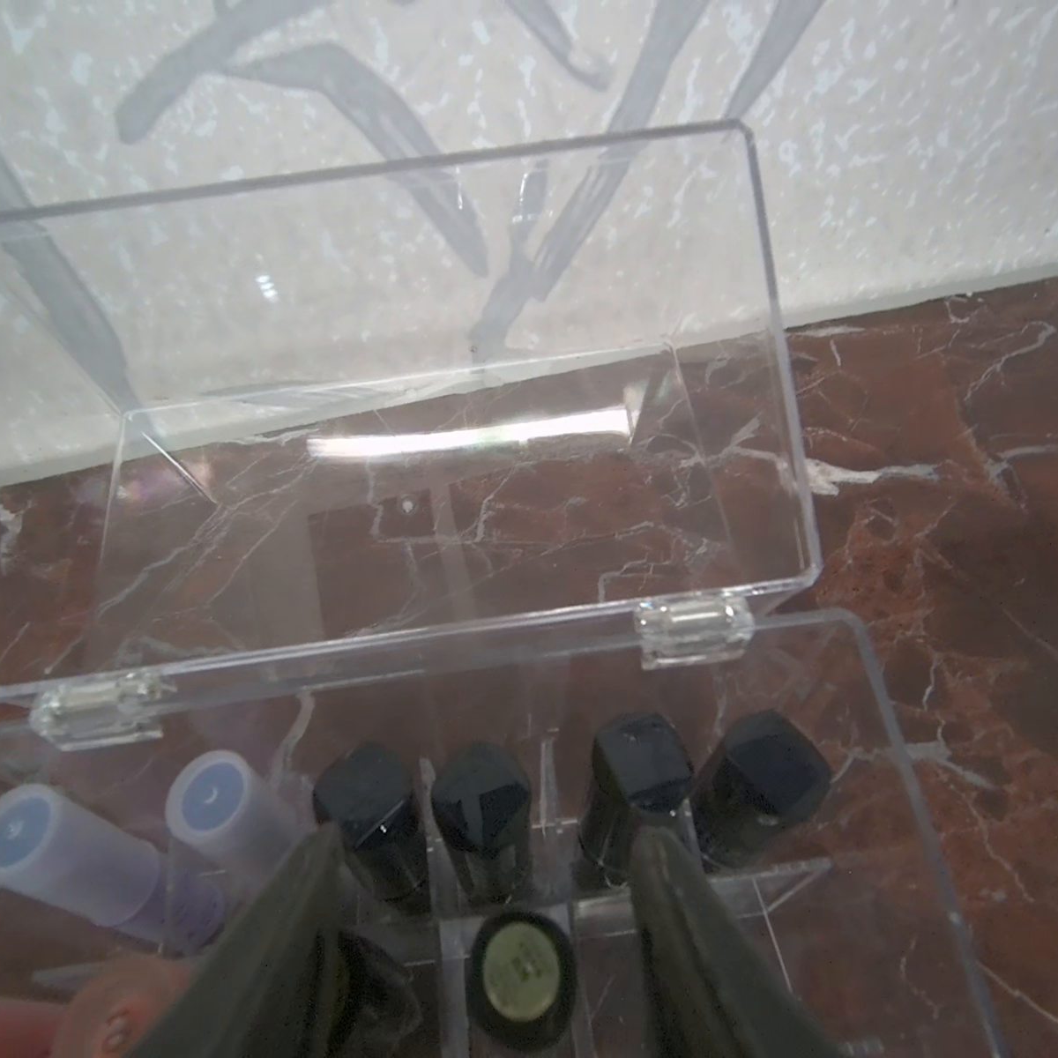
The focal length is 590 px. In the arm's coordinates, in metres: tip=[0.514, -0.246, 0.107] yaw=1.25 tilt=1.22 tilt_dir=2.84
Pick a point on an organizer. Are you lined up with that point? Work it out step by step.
Organizer: pixel (903, 824)
Where the gripper would land if it went straight down: (504, 969)
Error right in the image: about 0.122 m
Error up in the image: about 0.033 m
Image right, in the arm's axes = (cos(yaw), sin(yaw)) = (cos(1.25), sin(1.25)) = (0.315, 0.949)
Image up, in the arm's axes = (-sin(yaw), cos(yaw)) = (-0.949, 0.315)
Move = error right * image right + error up * image up = 0.122 * (0.315, 0.949) + 0.033 * (-0.949, 0.315) = (0.007, 0.126) m
Goal = tip + move = (0.514, -0.246) + (0.007, 0.126) = (0.521, -0.120) m
Distance to move = sqrt(0.007^2 + 0.126^2) = 0.126 m
Lined up (within 0.02 m)? 0.126 >= 0.02, so no
